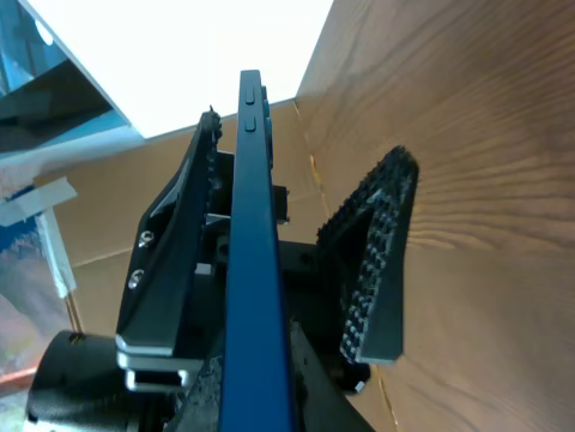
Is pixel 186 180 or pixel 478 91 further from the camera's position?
pixel 478 91

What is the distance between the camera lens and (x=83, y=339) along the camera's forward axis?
0.683ft

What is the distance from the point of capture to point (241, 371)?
6.5cm

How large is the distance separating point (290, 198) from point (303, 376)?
808 mm

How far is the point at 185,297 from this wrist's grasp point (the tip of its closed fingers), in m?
0.038

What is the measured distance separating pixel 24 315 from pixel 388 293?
83.2 centimetres

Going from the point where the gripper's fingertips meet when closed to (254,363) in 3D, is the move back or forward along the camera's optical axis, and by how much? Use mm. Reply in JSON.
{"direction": "back", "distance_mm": 28}

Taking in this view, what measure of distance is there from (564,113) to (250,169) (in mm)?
240

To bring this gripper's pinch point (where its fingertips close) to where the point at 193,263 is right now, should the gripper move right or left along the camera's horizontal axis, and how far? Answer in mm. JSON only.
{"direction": "left", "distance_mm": 21}

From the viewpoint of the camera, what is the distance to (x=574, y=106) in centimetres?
25.1

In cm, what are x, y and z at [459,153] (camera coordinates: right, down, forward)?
(15.6, -5.8, 37.0)

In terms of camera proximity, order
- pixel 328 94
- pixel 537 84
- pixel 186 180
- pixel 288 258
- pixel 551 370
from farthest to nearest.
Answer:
1. pixel 328 94
2. pixel 551 370
3. pixel 537 84
4. pixel 288 258
5. pixel 186 180

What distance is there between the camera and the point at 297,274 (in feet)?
0.603

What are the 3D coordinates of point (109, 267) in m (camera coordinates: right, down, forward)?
(-0.365, 0.104, 0.764)

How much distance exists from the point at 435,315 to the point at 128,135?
65.2 cm

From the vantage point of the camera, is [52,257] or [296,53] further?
[52,257]

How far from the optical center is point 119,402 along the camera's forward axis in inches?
7.48

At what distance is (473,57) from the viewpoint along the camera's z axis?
317mm

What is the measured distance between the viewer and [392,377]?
0.770 metres

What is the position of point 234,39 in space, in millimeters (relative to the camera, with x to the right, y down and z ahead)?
(-77, -252, 545)

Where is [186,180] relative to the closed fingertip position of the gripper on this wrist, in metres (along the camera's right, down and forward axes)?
(-0.021, -0.045, 0.020)

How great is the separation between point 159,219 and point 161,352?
53 millimetres

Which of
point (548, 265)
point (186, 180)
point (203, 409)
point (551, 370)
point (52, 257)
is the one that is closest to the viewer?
point (203, 409)

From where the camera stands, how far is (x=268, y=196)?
0.102 meters

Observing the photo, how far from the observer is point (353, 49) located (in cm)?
52.0

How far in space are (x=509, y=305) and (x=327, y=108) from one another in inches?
17.27
